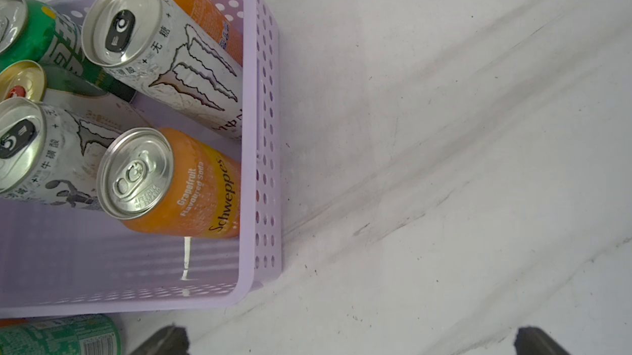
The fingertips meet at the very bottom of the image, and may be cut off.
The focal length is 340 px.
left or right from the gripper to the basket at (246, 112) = Left
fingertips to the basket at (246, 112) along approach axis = 16.1 centimetres
